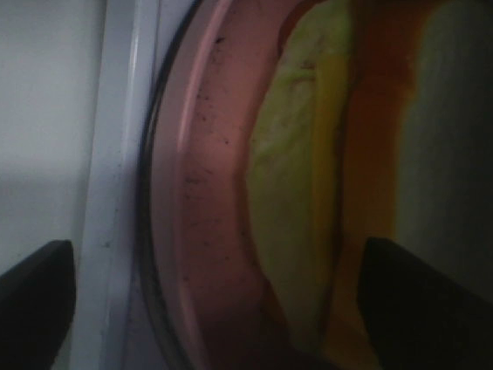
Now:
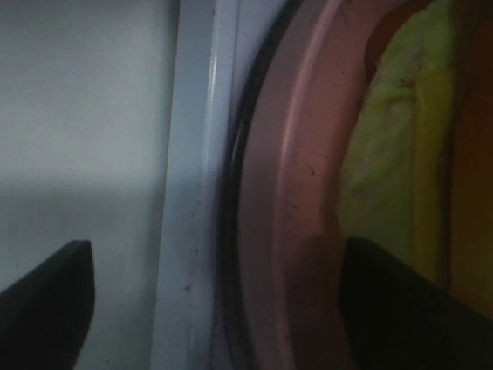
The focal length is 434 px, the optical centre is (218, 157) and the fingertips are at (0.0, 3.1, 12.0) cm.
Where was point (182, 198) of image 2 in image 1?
[105, 172]
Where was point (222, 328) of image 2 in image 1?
[139, 280]
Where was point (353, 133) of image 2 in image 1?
[261, 108]
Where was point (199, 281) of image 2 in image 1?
[118, 237]
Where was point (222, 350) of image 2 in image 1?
[138, 302]
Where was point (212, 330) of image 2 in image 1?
[130, 284]
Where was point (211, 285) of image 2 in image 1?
[129, 240]
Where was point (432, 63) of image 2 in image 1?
[331, 48]
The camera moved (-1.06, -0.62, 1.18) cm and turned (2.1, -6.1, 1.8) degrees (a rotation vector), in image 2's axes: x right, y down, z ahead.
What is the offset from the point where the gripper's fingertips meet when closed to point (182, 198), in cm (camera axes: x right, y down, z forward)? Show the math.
In image 1: (105, 172)
Lens distortion: small
With the camera's turn undone = (105, 172) rotated by (-2.1, 6.1, -1.8) degrees = (154, 190)
Disparity in x = 154 - 182 = -28 px
Pixels from centre = 154 - 218 = -64 px
Depth = (focal length · move right - pixels from centre · move ahead) / disparity = (434 · (-1.06) - (-64) · 1.18) / (-28) = (-460.04 - (-75.52)) / (-28) = -384.52 / (-28) = 13.7 cm
Right of the camera = (x - centre x) · depth / focal length = (182 - 218) · 13.7 / 434 = -1.1 cm
Down from the camera = (y - centre y) · depth / focal length = (198 - 157) · 13.7 / 434 = 1.3 cm
Offset = (right, down, depth) - fingertips = (-1.1, 1.3, 13.7) - (0.0, 3.1, 12.0) = (-1.1, -1.8, 1.7) cm
Would the fingertips close on that exact spot? no
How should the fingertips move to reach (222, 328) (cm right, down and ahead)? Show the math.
In image 1: (139, 280)
Lens distortion: small
With the camera's turn undone = (139, 280) rotated by (-2.1, 6.1, -1.8) degrees = (190, 297)
Disparity in x = 190 - 222 = -32 px
Pixels from centre = 190 - 218 = -28 px
Depth = (focal length · move right - pixels from centre · move ahead) / disparity = (434 · (-1.06) - (-28) · 1.18) / (-32) = (-460.04 - (-33.04)) / (-32) = -427 / (-32) = 13.3 cm
Right of the camera = (x - centre x) · depth / focal length = (222 - 218) · 13.3 / 434 = 0.1 cm
Down from the camera = (y - centre y) · depth / focal length = (328 - 157) · 13.3 / 434 = 5.2 cm
Offset = (right, down, depth) - fingertips = (0.1, 5.2, 13.3) - (0.0, 3.1, 12.0) = (0.1, 2.1, 1.3) cm
Would the fingertips close on that exact spot? no
